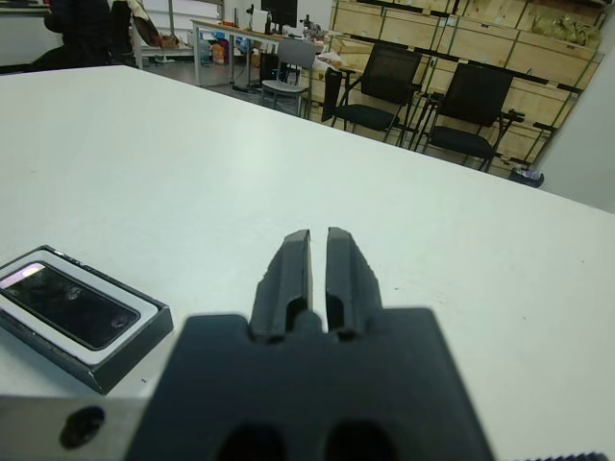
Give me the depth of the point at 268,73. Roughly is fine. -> 3599 millimetres
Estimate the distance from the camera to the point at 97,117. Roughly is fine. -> 445 millimetres
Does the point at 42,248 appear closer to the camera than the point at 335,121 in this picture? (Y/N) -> Y
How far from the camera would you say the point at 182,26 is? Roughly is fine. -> 4361 millimetres
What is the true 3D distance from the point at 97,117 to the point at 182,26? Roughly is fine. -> 5359 millimetres
